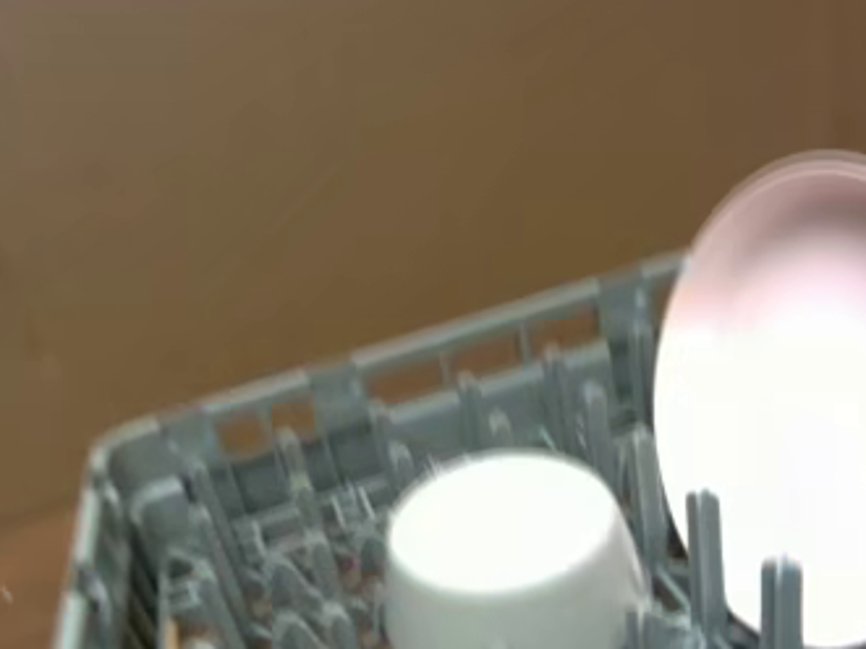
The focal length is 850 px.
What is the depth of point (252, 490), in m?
0.541
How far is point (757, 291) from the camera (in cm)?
37.1
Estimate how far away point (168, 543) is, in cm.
53.4
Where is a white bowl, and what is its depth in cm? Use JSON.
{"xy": [516, 577], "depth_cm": 32.1}
